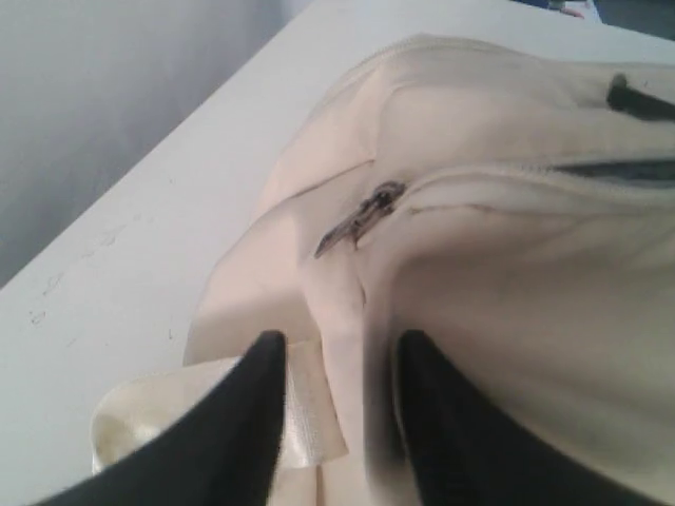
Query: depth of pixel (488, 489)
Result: About 6.2 centimeters
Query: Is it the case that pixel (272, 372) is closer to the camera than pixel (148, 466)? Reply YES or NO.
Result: NO
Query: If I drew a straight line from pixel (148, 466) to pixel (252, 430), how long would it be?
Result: About 1.7 centimeters
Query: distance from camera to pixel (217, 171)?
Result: About 42.1 centimeters
